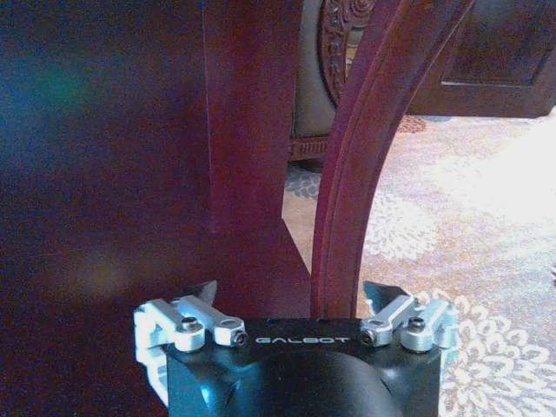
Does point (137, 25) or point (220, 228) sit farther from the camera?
point (220, 228)
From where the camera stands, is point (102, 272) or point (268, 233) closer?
point (102, 272)
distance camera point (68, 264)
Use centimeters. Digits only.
72.7
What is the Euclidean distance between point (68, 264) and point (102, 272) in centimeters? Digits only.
7.7
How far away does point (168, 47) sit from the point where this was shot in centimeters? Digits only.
60.2
